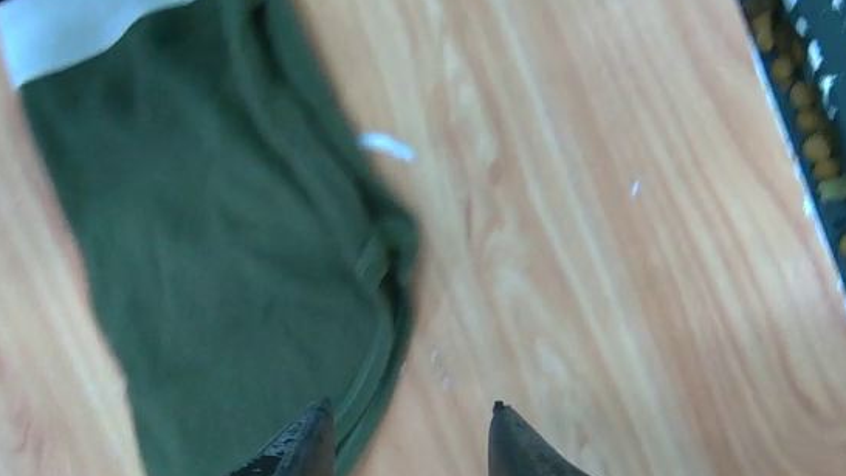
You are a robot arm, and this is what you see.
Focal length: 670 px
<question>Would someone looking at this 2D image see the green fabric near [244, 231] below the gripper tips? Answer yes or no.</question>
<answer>no</answer>
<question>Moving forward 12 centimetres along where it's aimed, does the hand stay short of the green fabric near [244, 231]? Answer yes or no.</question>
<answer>no</answer>
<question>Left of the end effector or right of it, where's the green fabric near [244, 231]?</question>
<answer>left</answer>
